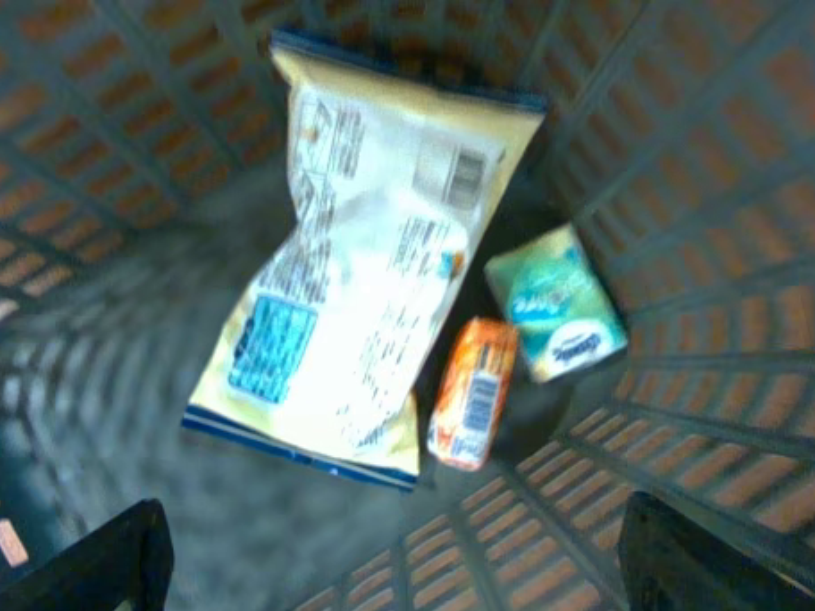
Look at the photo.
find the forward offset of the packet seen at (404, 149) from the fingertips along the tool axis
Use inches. I'd say 8.5 inches.
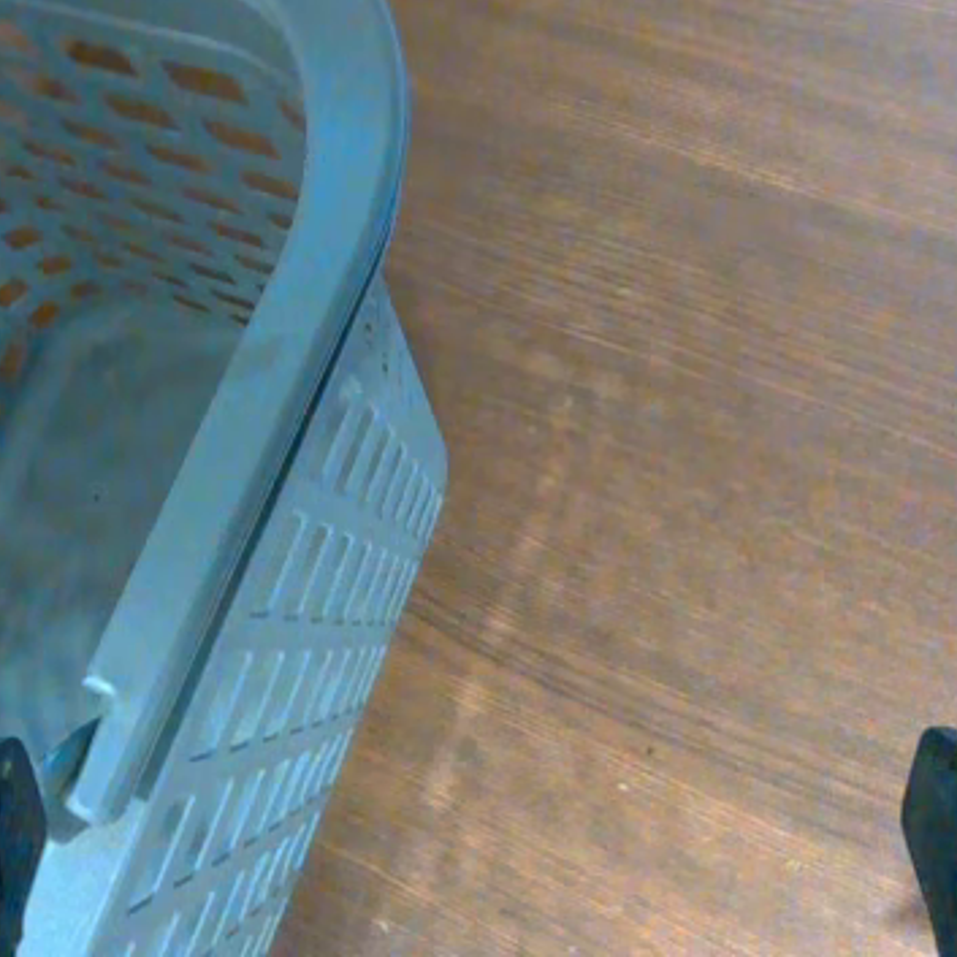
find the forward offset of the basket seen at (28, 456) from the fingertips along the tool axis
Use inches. I'd say 12.9 inches.
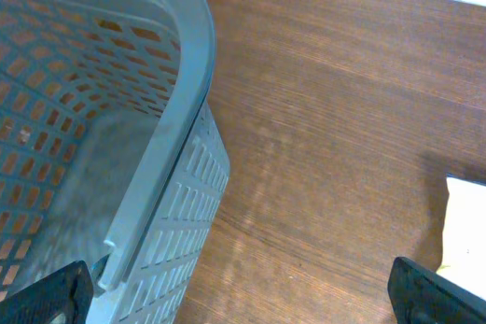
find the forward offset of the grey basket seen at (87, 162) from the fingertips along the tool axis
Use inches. I'd say 12.9 inches.
